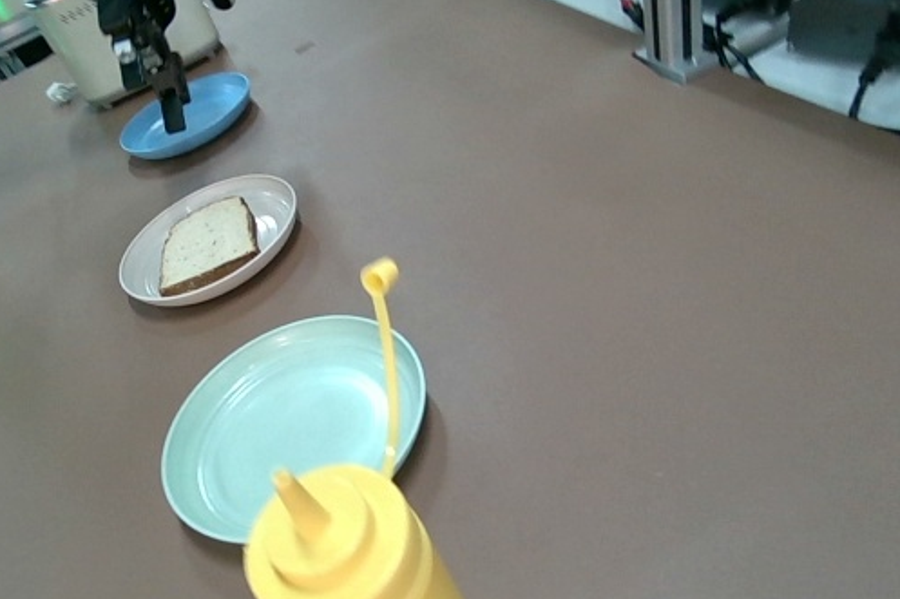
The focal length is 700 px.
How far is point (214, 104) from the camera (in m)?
0.981
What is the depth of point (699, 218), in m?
0.531
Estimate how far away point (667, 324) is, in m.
0.472
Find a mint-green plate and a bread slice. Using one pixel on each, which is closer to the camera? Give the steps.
Mint-green plate: pixel (296, 400), depth ≈ 52.6 cm
Bread slice: pixel (210, 243), depth ≈ 71.3 cm
Comparison: 52.6 < 71.3
Closer: mint-green plate
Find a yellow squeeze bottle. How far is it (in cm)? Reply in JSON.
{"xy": [343, 563], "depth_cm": 22.6}
